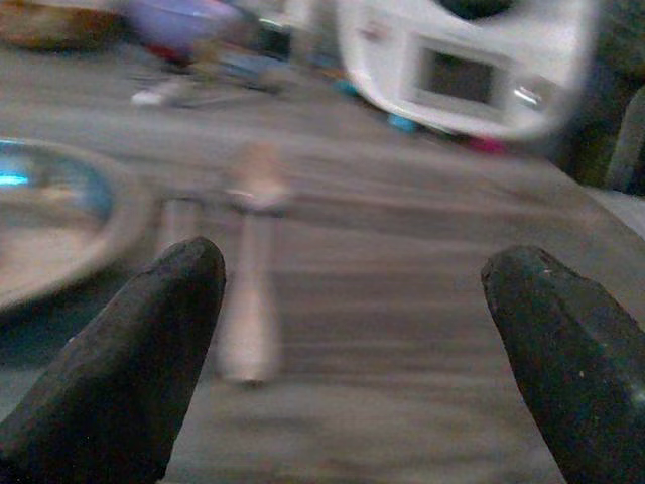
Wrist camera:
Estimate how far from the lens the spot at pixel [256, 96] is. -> 437 millimeters.
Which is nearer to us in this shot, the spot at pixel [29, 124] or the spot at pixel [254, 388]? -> The spot at pixel [254, 388].
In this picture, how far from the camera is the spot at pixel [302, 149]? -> 340 millimeters.
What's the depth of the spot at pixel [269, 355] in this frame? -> 158 millimeters.
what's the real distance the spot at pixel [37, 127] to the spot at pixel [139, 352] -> 288 millimeters.
